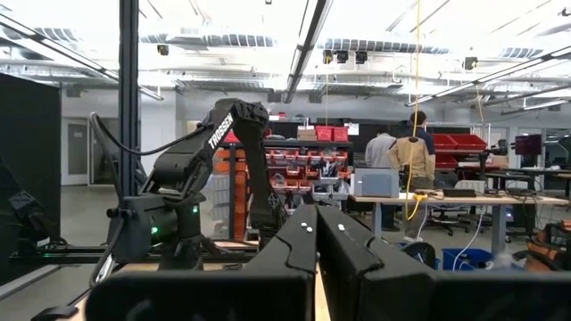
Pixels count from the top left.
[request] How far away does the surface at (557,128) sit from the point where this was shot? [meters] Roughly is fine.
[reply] Maybe 4.69 meters.
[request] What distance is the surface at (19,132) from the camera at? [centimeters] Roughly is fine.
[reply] The depth is 206 centimeters.
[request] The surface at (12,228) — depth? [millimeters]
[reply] I'd estimate 651 millimeters.
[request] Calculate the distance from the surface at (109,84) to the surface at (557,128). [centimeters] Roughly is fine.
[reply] I get 736 centimeters.
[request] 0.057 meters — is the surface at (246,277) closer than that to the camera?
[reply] Yes
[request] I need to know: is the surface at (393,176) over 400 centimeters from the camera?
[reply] No
